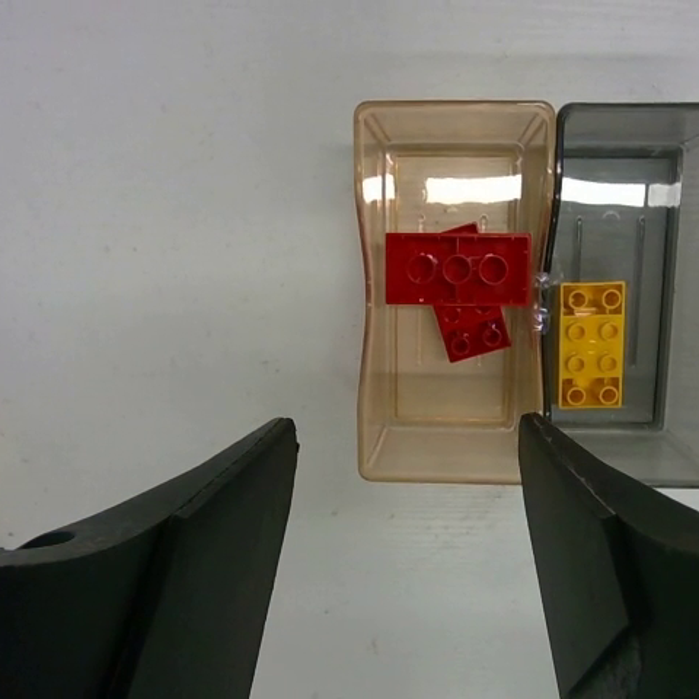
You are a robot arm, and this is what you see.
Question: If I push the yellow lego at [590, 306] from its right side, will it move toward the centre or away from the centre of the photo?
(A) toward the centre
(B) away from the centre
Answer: (A)

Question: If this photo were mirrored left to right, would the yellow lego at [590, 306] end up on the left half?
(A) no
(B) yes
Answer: (B)

